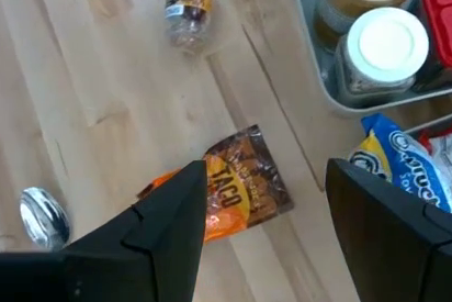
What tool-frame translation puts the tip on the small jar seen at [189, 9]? Left: 5 centimetres; up: 4 centimetres; forward: 22 centimetres.
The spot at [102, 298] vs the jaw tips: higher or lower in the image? Lower.
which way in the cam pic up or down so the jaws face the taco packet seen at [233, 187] Down.
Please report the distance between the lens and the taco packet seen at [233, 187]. 31 centimetres.
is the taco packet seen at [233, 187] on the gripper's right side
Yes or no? No.
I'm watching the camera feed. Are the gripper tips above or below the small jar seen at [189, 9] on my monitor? Below.
